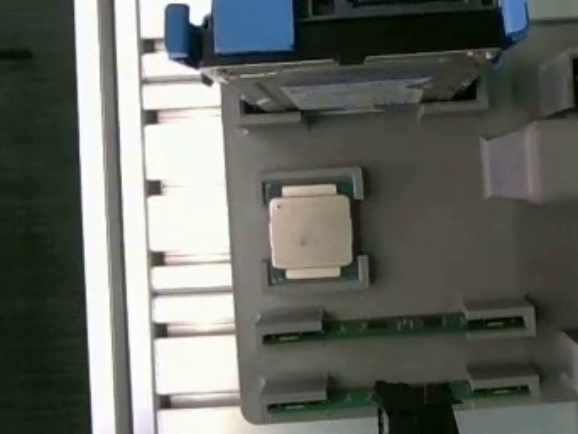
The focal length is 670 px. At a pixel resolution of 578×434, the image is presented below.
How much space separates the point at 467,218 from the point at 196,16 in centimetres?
18.9

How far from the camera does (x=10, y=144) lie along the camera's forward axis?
1.29m

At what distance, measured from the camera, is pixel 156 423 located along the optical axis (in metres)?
0.40

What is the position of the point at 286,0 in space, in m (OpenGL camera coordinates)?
(-0.001, 0.070, -0.213)

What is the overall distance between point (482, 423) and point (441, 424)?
0.846ft

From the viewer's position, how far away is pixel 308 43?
21.7 cm

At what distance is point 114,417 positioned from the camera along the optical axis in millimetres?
396

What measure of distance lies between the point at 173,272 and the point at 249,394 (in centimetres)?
7.9

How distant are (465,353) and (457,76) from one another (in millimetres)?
171

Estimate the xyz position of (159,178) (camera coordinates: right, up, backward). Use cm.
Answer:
(-7.1, 2.3, -38.6)

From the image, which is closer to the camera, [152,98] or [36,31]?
[152,98]

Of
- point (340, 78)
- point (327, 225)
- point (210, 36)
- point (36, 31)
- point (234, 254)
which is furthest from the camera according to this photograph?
point (36, 31)

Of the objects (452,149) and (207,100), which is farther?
(207,100)

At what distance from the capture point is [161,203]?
15.22 inches

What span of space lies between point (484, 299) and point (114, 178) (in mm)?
218

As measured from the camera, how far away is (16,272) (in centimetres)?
129.6

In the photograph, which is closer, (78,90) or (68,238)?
(78,90)

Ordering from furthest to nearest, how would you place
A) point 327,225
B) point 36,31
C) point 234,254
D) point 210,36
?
point 36,31 → point 234,254 → point 327,225 → point 210,36

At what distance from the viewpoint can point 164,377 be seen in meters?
0.39

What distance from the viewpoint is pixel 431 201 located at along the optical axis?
359mm

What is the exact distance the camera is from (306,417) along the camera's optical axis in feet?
1.17

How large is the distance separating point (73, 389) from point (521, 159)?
1197 mm

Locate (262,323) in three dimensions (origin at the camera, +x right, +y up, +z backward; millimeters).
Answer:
(-13, -55, -357)
